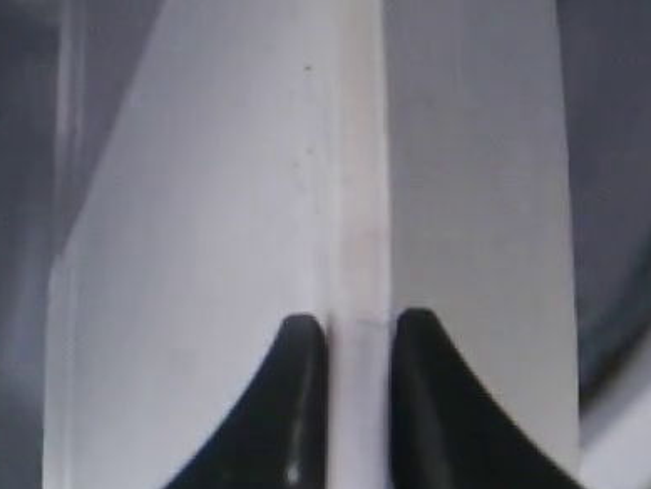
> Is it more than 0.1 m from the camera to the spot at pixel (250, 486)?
No
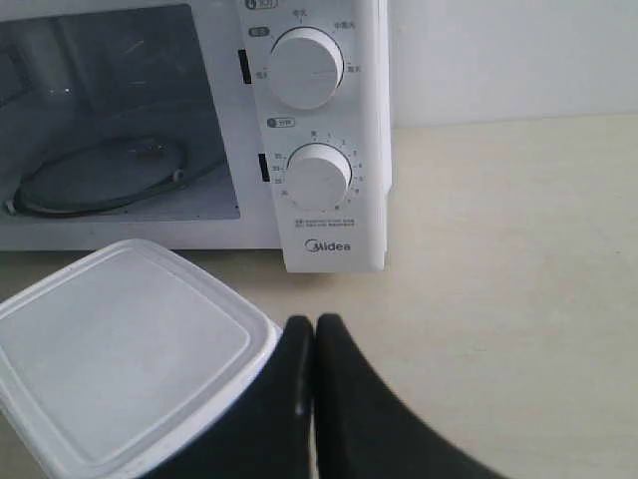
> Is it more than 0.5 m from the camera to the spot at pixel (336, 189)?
No
